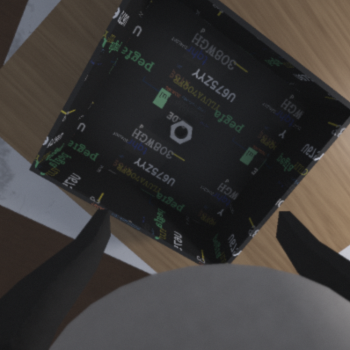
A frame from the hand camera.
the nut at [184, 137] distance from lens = 35 centimeters
